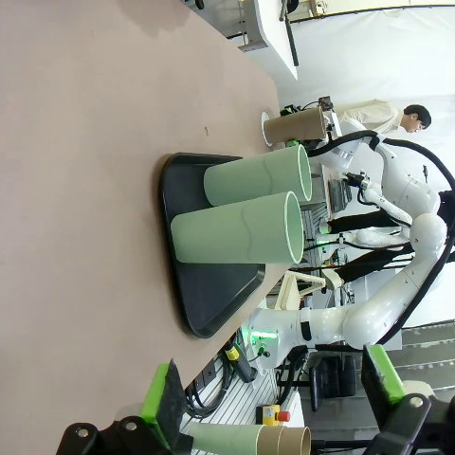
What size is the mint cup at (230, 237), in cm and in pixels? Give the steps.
True size: about 16.3 cm
Opposite edges: (175, 248), (303, 225)
Size in pixels = sqrt((303 - 175)^2 + (248 - 225)^2) = 130 px
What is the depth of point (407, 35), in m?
2.90
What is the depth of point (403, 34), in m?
2.90
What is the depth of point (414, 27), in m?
2.79
